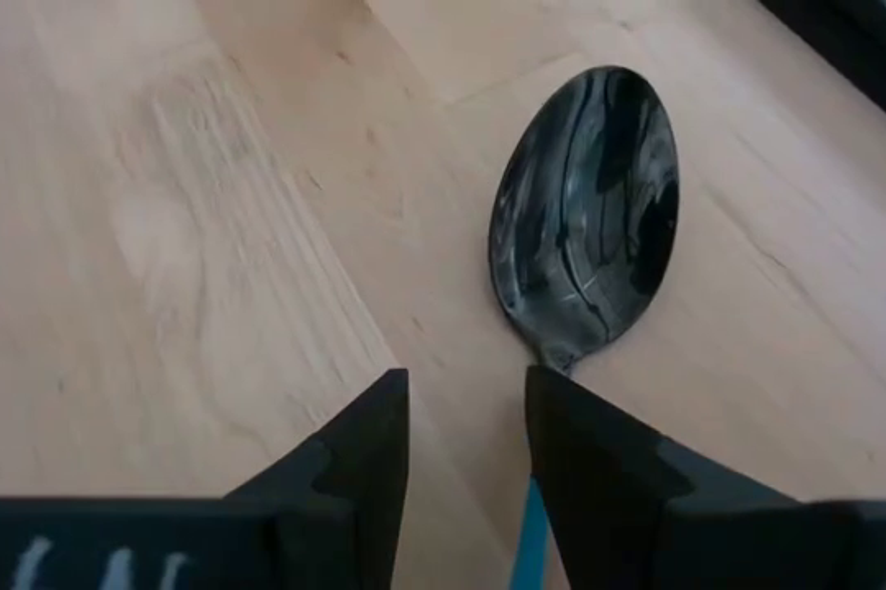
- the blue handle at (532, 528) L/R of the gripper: Right.
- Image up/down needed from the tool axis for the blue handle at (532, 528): Down.
